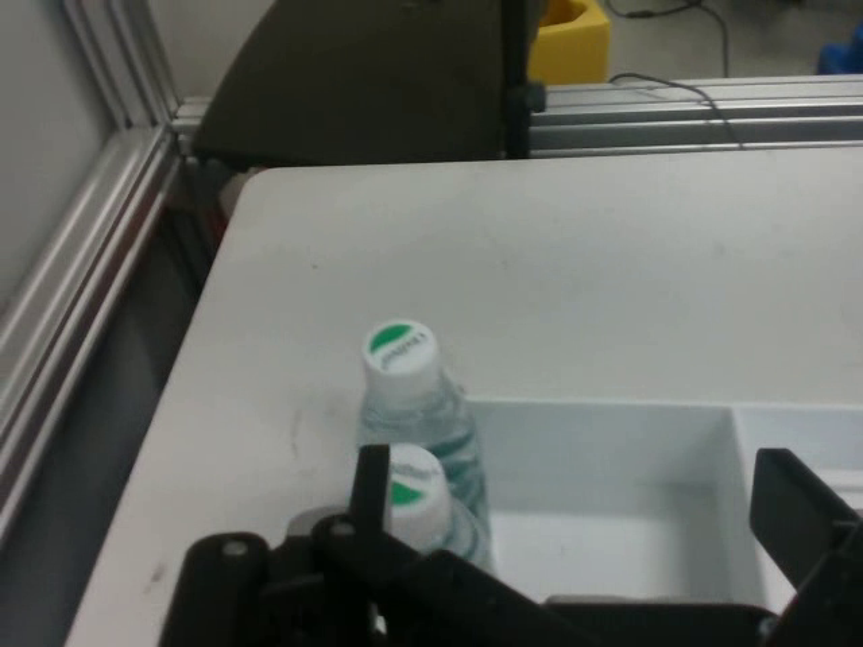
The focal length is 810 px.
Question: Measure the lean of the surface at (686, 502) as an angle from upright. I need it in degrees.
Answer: about 87°

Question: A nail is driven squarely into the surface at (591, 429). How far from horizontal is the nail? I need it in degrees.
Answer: about 1°

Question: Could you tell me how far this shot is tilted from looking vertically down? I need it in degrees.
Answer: about 45°

